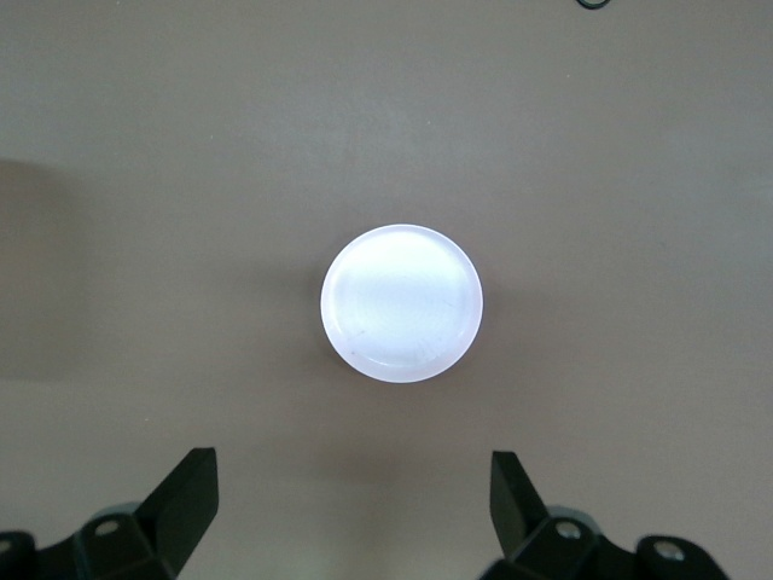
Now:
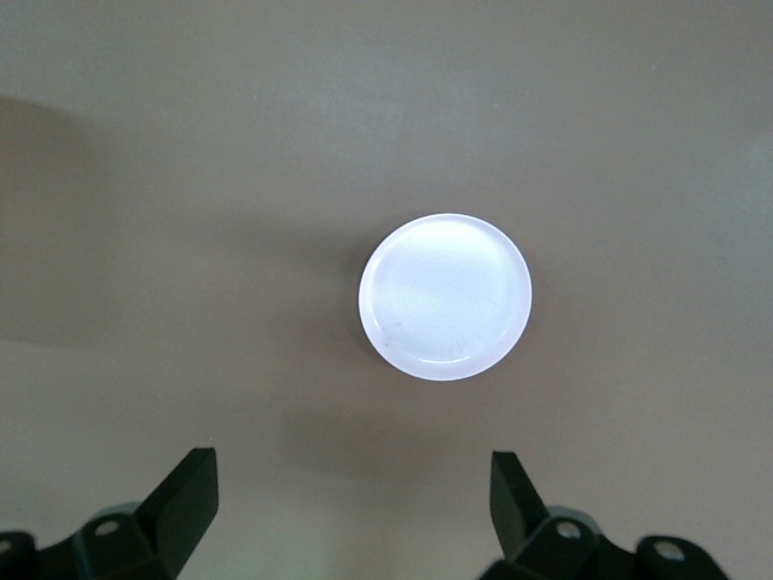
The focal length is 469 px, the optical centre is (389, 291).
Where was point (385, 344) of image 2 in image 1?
[352, 353]
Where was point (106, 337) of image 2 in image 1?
[94, 369]
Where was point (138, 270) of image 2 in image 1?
[118, 303]
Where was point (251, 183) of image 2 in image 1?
[215, 214]
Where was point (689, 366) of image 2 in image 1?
[645, 349]
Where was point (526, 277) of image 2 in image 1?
[474, 277]
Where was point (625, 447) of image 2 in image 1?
[595, 434]
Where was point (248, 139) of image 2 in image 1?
[208, 175]
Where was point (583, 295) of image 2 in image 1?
[534, 289]
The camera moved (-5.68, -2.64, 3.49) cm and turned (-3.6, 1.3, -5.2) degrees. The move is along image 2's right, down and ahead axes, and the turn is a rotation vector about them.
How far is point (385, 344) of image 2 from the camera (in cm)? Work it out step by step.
In image 1: (352, 353)
Lens distortion: small
Without the rotation = (352, 353) rotated by (3.6, -1.3, 5.2) degrees = (337, 319)
Shift in x = 337 - 385 = -48 px
Pixels from centre = 337 - 389 = -52 px
Depth = (focal length × move right - pixels from centre × move ahead) / shift = (469 × (-5.68) - (-52) × 3.49) / (-48) = (-2663.92 - (-181.48)) / (-48) = -2482.44 / (-48) = 51.7 cm
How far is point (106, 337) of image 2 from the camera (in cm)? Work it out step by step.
In image 1: (94, 369)
Lens distortion: small
Without the rotation = (94, 369) rotated by (3.6, -1.3, 5.2) degrees = (76, 312)
Shift in x = 76 - 106 = -30 px
Pixels from centre = 76 - 389 = -313 px
Depth = (focal length × move right - pixels from centre × move ahead) / shift = (469 × (-5.68) - (-313) × 3.49) / (-30) = (-2663.92 - (-1092.37)) / (-30) = -1571.55 / (-30) = 52.4 cm
